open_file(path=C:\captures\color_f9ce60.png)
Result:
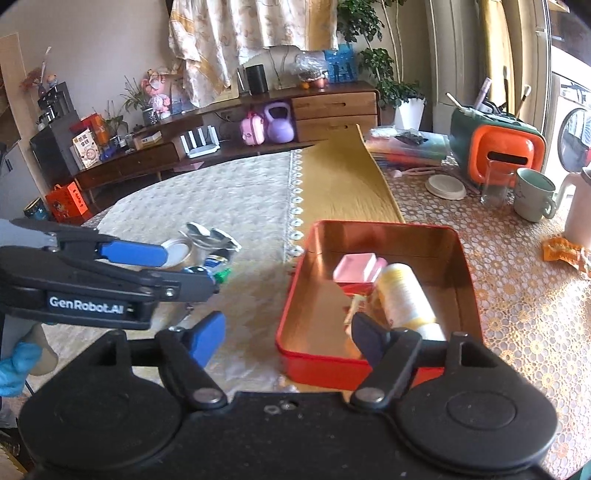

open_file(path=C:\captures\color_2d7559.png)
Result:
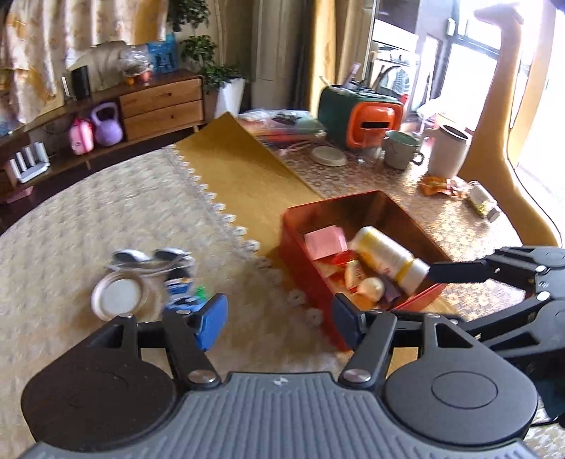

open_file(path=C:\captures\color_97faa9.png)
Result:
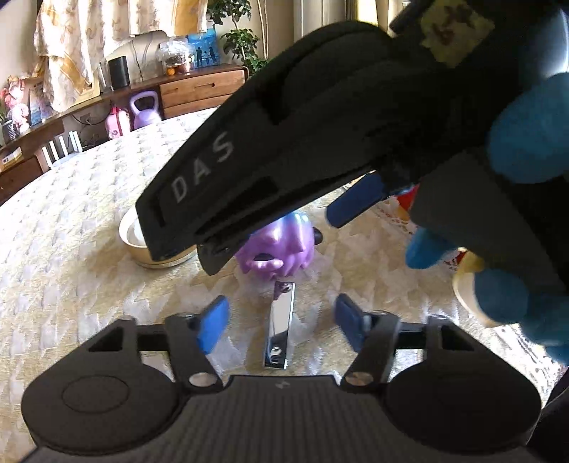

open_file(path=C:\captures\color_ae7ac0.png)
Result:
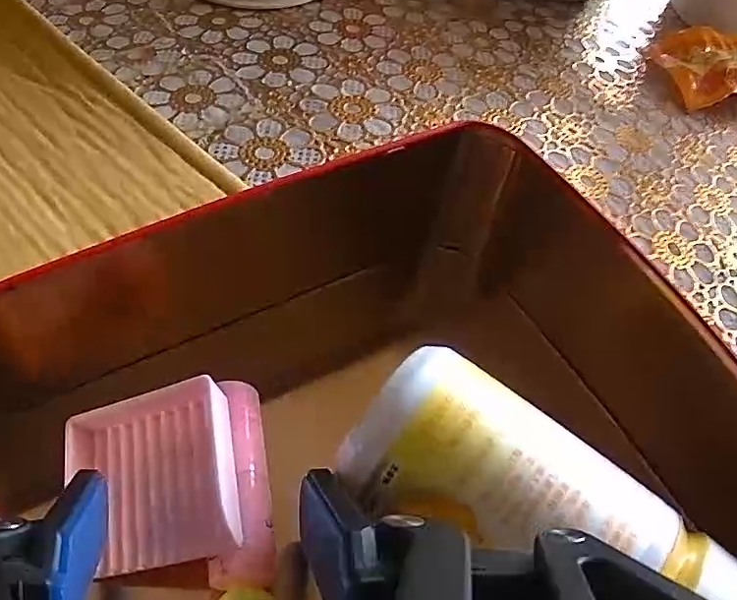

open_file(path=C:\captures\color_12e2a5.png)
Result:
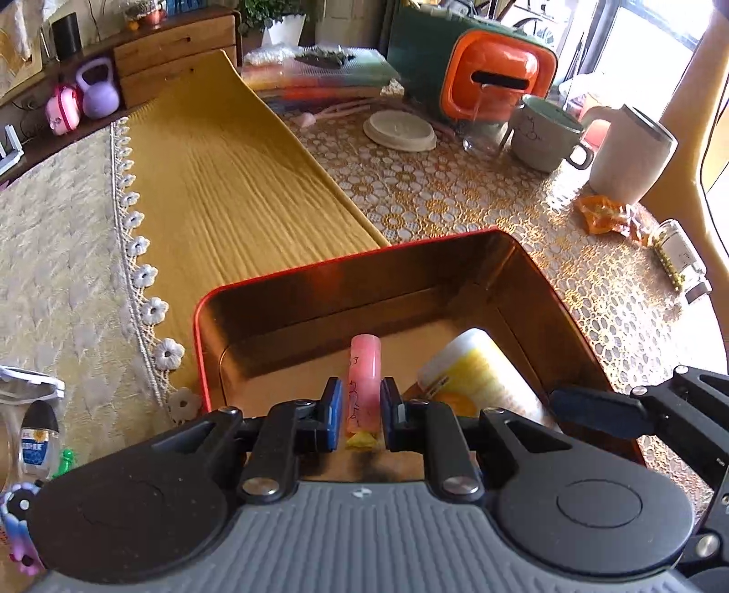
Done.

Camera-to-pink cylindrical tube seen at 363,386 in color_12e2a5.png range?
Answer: 14.9 cm
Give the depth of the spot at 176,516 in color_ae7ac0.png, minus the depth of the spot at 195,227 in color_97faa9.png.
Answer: 9.5 cm
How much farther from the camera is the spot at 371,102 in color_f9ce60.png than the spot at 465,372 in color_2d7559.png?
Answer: 136.1 cm
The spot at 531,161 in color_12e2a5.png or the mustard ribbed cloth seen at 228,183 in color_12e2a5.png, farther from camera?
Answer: the spot at 531,161 in color_12e2a5.png
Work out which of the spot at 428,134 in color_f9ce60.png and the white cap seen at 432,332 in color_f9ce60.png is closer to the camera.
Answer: the white cap seen at 432,332 in color_f9ce60.png
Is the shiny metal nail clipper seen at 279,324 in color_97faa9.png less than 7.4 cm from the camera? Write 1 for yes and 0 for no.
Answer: 0
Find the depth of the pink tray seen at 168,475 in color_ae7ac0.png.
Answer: 16.5 cm
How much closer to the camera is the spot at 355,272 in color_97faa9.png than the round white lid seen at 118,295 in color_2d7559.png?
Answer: 9.0 cm
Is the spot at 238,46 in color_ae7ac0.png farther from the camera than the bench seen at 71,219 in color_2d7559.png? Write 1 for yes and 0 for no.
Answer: 0
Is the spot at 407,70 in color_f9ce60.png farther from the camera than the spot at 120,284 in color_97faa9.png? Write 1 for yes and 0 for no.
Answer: 1
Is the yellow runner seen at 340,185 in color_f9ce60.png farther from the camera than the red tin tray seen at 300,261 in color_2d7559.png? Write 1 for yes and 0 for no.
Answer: 1
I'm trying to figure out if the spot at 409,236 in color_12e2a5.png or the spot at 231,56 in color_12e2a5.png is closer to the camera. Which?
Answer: the spot at 409,236 in color_12e2a5.png
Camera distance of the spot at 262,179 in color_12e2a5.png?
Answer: 28.5 cm
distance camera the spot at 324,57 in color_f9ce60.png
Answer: 147.9 cm
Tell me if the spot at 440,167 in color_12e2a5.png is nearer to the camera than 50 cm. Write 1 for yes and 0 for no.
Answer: 1
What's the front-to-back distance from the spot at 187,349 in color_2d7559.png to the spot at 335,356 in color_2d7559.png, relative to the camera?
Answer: 19.7 cm
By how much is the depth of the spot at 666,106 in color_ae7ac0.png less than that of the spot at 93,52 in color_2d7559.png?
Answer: 69.2 cm
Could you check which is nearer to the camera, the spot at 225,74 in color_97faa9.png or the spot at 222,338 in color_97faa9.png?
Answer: the spot at 222,338 in color_97faa9.png
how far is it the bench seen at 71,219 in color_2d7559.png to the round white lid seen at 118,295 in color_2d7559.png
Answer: 25.4 cm
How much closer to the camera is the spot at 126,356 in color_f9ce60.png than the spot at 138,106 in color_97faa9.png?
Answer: 119.5 cm
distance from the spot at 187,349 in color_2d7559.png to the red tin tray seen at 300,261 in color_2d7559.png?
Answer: 24.6 cm
